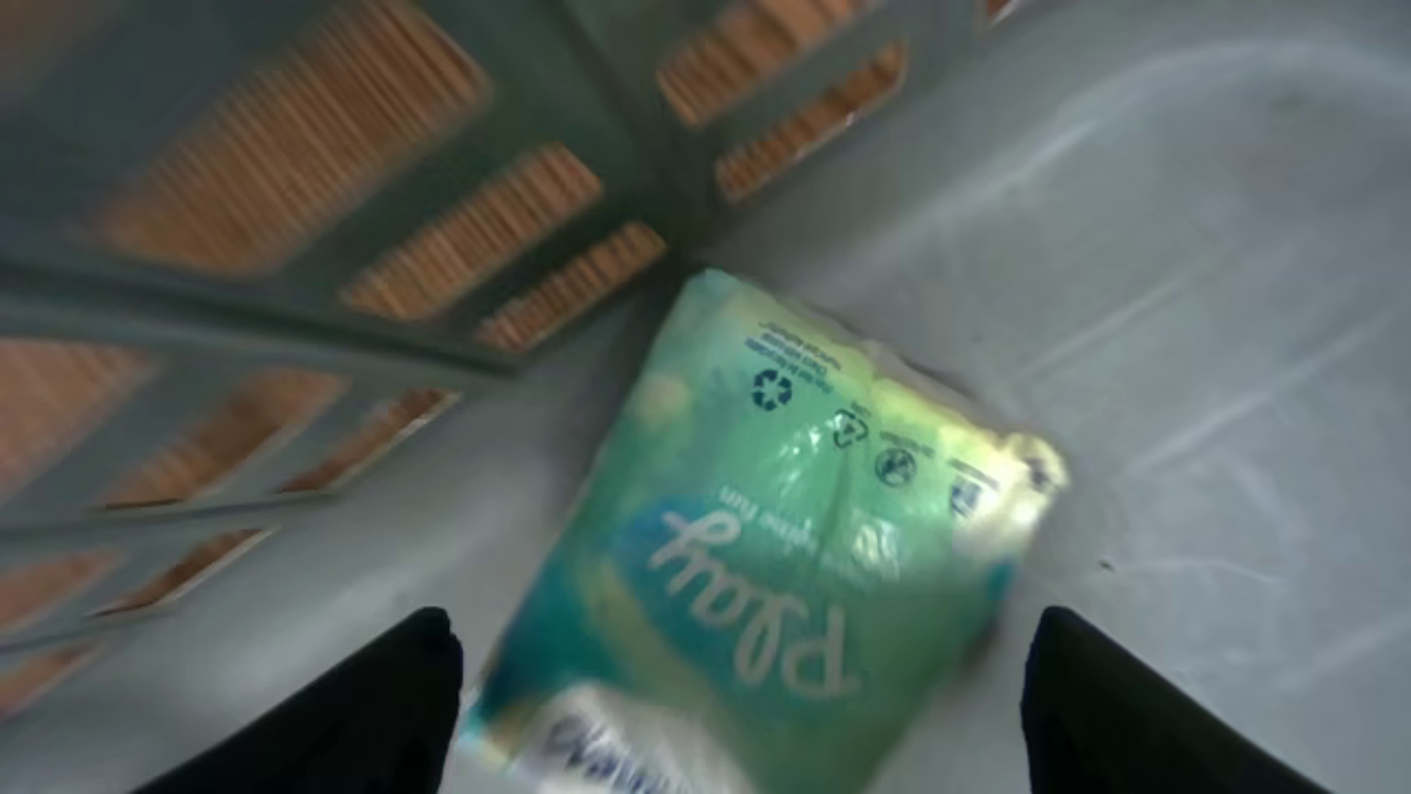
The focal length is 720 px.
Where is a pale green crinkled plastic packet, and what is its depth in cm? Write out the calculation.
Location: (772, 583)
Opposite edges: (581, 501), (933, 684)
Size in the image = √((933 − 581)² + (684 − 501)²) = 397 px
True size ≈ 4.6 cm
Depth = focal length × true size / size in the image = 720 × 4.6 / 397 = 8.3 cm
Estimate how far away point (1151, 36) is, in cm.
9.5
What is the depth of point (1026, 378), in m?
0.103
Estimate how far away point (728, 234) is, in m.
0.104
